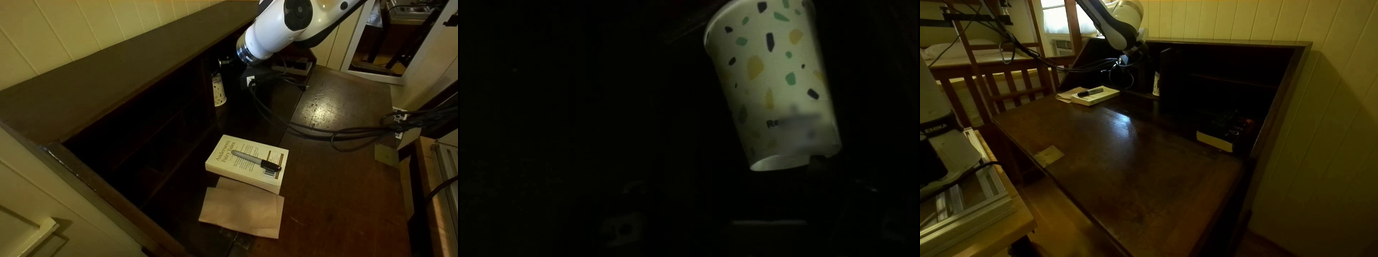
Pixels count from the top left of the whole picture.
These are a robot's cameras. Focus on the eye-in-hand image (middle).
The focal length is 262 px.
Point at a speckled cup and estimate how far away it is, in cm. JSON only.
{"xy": [768, 82], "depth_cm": 17.0}
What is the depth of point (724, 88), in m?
0.201
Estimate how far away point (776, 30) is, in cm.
17.8
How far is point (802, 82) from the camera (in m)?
0.167
